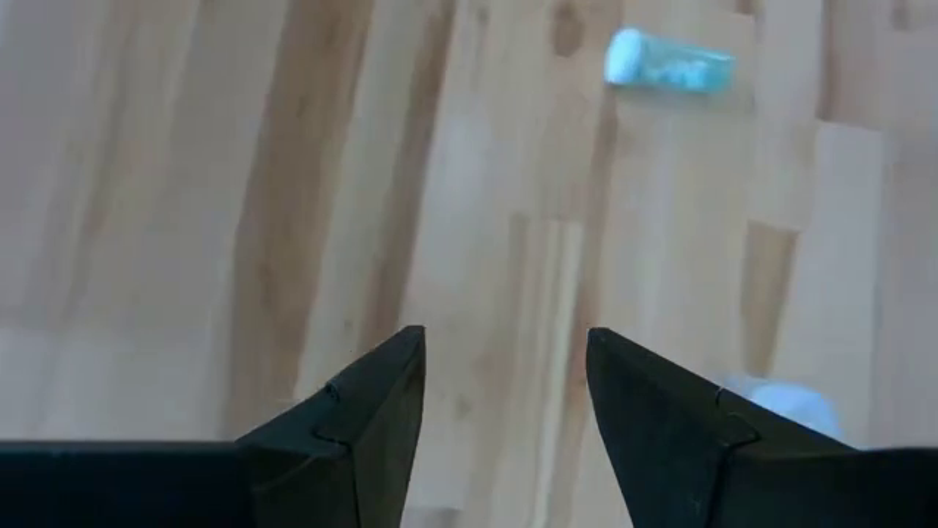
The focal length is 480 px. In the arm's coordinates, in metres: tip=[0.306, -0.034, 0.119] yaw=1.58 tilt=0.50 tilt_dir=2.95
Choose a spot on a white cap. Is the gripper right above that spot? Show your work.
White cap: pixel (626, 46)
Going straight down, the gripper lands at: (466, 343)
Error right in the image ≈ 0.083 m
Error up in the image ≈ 0.152 m
Image right, in the arm's axes = (cos(yaw), sin(yaw)) = (cos(1.58), sin(1.58)) = (-0.009, 1.000)
Image up, in the arm's axes = (-sin(yaw), cos(yaw)) = (-1.000, -0.009)
Move = error right × image right + error up × image up = 0.083 × (-0.009, 1.000) + 0.152 × (-1.000, -0.009) = (-0.153, 0.082) m
Goal = tip + move = (0.306, -0.034) + (-0.153, 0.082) = (0.153, 0.048) m
Distance to move = √((-0.153)² + 0.082²) = 0.174 m
Lined up (within 0.02 m)? 0.174 ≥ 0.02, so no
